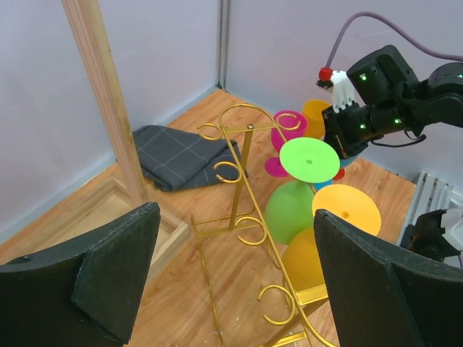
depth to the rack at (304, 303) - 9.7 in
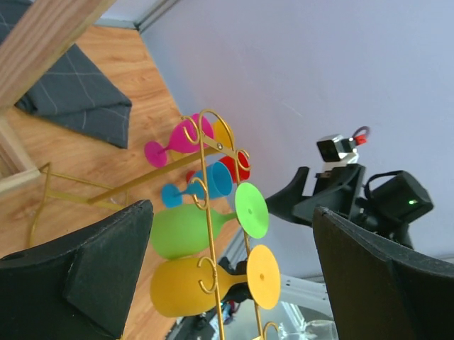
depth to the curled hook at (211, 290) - 10.6 in
